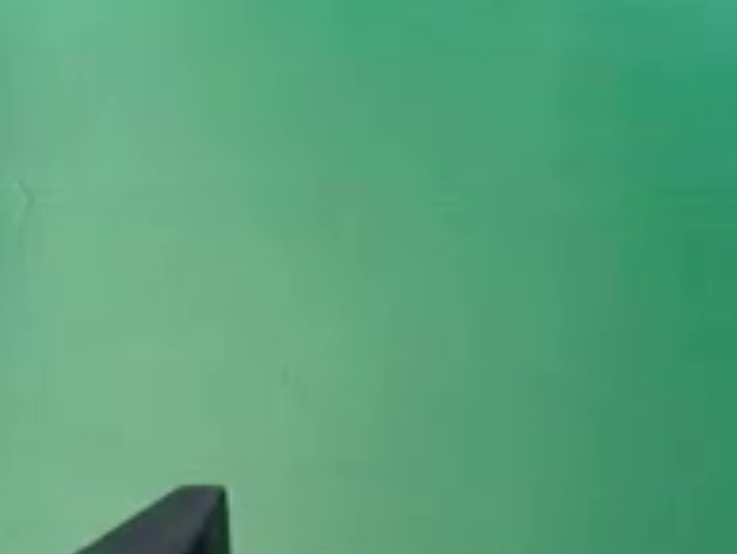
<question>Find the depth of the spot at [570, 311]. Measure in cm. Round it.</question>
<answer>approximately 21 centimeters</answer>
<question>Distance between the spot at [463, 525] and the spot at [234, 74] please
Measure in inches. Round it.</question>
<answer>approximately 4 inches</answer>
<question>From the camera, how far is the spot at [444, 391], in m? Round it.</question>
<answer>approximately 0.20 meters</answer>
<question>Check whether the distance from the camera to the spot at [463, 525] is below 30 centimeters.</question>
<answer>yes</answer>
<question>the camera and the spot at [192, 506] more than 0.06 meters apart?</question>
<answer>yes</answer>
